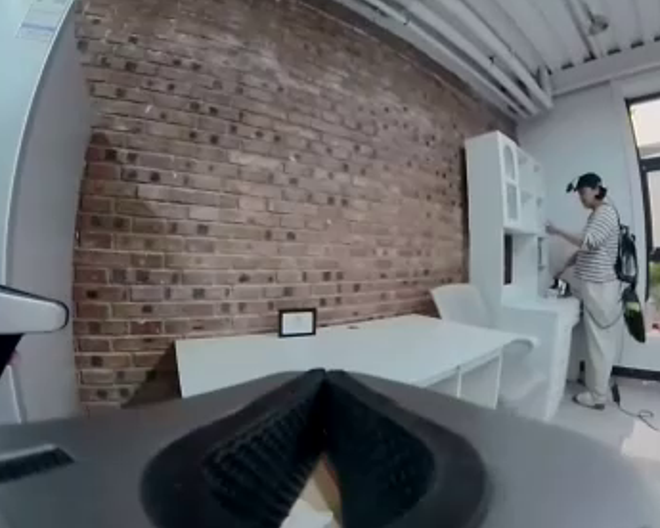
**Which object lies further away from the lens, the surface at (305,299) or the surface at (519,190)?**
The surface at (519,190)

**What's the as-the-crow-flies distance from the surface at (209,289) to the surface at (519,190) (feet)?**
Approximately 6.6 ft

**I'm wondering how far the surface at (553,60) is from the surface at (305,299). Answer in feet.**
Approximately 10.3 ft

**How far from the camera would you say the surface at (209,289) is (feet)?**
Approximately 3.4 ft

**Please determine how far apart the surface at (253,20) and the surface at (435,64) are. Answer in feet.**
Approximately 4.7 ft

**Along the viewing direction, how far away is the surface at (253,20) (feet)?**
Approximately 3.4 ft

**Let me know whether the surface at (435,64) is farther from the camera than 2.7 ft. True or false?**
True

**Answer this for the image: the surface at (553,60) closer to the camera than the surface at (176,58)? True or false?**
False

